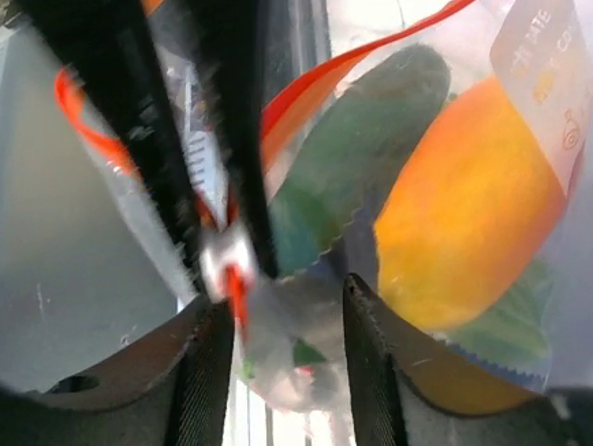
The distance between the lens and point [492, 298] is 202 millimeters.
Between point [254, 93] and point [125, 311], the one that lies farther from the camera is point [125, 311].
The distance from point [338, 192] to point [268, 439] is 246 millimeters.
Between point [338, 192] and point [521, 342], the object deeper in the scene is point [521, 342].
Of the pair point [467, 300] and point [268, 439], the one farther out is point [268, 439].
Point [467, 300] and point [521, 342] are 39 millimeters apart.
